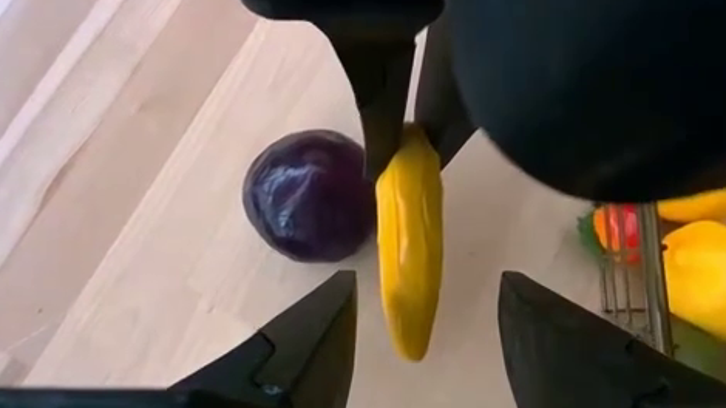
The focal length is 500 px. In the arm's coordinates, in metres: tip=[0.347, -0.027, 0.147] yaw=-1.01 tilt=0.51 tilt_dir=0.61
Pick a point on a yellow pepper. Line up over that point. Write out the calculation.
Yellow pepper: at (725, 272)
Going straight down, the gripper lands at: (427, 288)
Error right in the picture ≈ 0.130 m
Error up in the picture ≈ 0.004 m
Picture right, in the arm's axes = (cos(yaw), sin(yaw)) = (cos(-1.01), sin(-1.01)) = (0.532, -0.847)
Picture up, in the arm's axes = (-sin(yaw), cos(yaw)) = (0.847, 0.532)
Move = error right × picture right + error up × picture up = 0.130 × (0.532, -0.847) + 0.004 × (0.847, 0.532) = (0.073, -0.108) m
Goal = tip + move = (0.347, -0.027) + (0.073, -0.108) = (0.420, -0.135) m
Length of the move = √(0.073² + (-0.108)²) = 0.130 m
Lined up before the move (within 0.02 m)? 0.130 ≥ 0.02, so no
